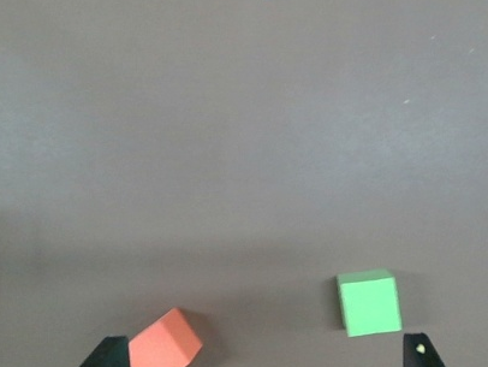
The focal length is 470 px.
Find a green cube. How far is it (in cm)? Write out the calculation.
Location: (366, 292)
Opposite edges: (342, 306), (396, 298)
Span in pixels = sqrt((396 - 342)^2 + (306 - 298)^2) = 55 px
Real span ≈ 6.1 cm
Depth = focal length * real span / span in pixels = 470 * 6.1 / 55 = 52.1 cm
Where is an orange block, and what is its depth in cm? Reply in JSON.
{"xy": [168, 344], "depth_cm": 52.5}
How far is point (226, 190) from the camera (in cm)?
58.5
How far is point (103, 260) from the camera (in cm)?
59.0
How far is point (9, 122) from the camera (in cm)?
59.9
